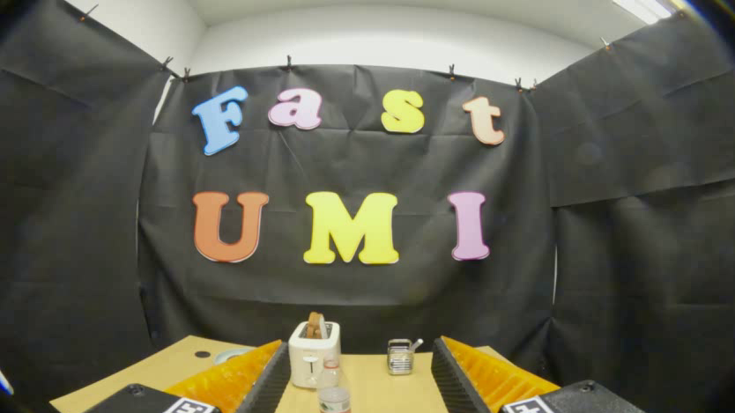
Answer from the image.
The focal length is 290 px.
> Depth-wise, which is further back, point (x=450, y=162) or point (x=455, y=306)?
point (x=450, y=162)
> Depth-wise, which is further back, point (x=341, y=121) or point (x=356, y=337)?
point (x=341, y=121)
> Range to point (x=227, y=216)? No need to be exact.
roughly 43 inches
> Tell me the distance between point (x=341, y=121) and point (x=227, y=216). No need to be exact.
roughly 26 inches
